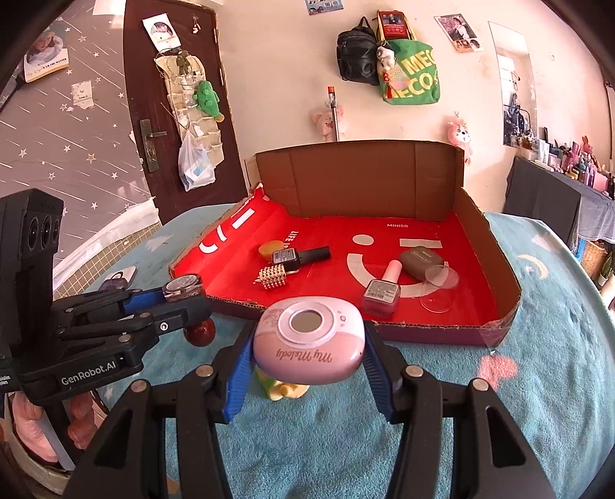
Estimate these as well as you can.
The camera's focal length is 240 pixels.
the pink case at <325, 356> width across (centimetres) ... 4.7
the pink case at <325, 356> depth estimate (centimetres) ... 8.7
